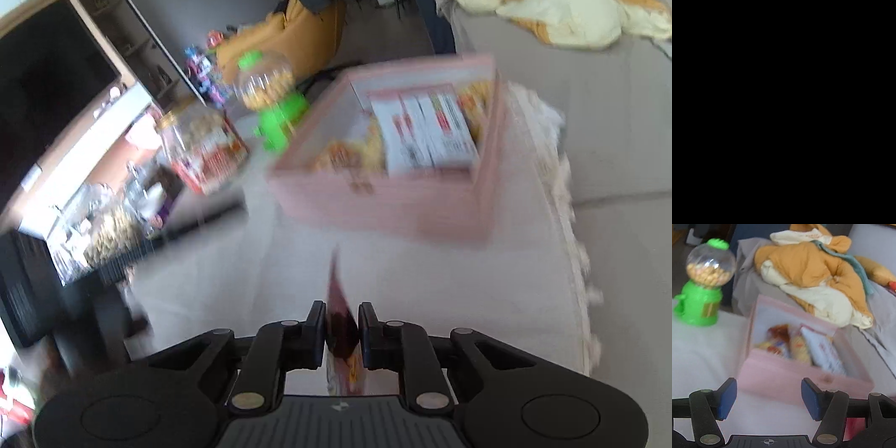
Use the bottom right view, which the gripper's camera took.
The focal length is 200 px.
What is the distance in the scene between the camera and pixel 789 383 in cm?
23.8

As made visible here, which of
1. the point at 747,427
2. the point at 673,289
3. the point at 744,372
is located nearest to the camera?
the point at 747,427

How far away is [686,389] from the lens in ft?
0.661

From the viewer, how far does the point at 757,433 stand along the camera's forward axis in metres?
0.196

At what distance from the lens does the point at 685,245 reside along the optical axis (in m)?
2.883

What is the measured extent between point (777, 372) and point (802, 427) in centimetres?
8.0

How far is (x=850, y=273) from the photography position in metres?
1.025

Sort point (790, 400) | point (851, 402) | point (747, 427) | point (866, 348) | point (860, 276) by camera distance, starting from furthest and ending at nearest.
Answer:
point (860, 276), point (866, 348), point (790, 400), point (747, 427), point (851, 402)

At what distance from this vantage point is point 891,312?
38.10 inches

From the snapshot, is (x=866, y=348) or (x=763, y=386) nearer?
(x=763, y=386)

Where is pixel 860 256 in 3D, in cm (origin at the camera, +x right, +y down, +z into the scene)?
(54.3, -55.1, 124.3)

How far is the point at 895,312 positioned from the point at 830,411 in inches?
41.74

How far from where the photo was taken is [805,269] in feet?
3.103

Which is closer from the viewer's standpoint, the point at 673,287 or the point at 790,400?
the point at 790,400

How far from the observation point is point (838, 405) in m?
0.086

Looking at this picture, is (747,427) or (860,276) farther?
(860,276)

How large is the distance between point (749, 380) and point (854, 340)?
2.252 feet

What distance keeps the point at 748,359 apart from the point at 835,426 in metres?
0.161

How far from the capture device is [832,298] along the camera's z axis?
0.857 metres

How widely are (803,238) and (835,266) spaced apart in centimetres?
26.4

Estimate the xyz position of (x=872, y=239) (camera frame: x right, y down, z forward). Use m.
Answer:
(0.757, -0.807, 1.403)

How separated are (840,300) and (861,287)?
0.718 feet

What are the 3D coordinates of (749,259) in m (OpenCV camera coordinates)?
(-0.217, -0.492, 1.186)
